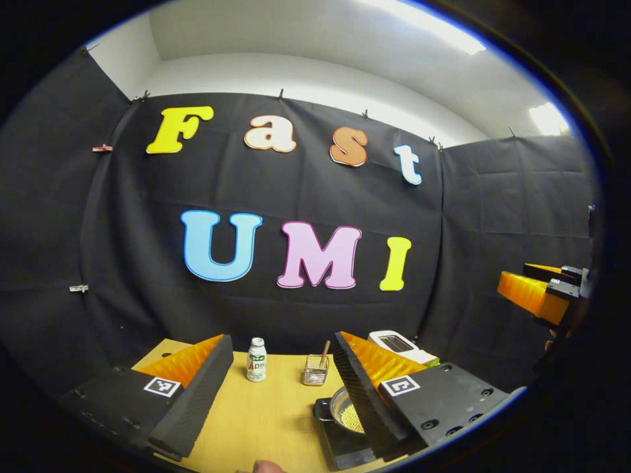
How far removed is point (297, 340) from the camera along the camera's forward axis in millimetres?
831

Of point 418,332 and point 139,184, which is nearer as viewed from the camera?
point 139,184

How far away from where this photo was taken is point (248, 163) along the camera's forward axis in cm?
80.7

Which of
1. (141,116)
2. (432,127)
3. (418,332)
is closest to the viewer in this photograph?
(141,116)

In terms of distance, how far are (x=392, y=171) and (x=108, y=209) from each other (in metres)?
1.423

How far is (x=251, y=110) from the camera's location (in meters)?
0.824

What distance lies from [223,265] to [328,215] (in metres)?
0.499

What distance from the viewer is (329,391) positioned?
1.661 ft

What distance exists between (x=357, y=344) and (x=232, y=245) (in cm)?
74.3

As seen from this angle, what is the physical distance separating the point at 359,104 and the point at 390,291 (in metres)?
1.325

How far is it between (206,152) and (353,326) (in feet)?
3.682

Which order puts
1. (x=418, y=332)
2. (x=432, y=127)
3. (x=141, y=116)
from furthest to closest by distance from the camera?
1. (x=432, y=127)
2. (x=418, y=332)
3. (x=141, y=116)

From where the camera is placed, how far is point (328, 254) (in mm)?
889

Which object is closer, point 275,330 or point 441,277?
point 275,330

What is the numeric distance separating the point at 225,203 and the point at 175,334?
0.679 meters

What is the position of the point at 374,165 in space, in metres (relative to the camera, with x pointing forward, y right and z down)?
(1.012, 0.317, -0.415)

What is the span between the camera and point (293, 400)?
0.446m

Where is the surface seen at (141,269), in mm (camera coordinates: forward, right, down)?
(631, -697, 151)

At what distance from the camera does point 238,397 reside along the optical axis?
41.5 cm

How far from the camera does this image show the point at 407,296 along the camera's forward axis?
101.8 cm

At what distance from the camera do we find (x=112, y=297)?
558 millimetres

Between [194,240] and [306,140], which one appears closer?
[194,240]

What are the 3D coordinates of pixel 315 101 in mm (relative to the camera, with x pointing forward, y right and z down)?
(1049, 45, -939)
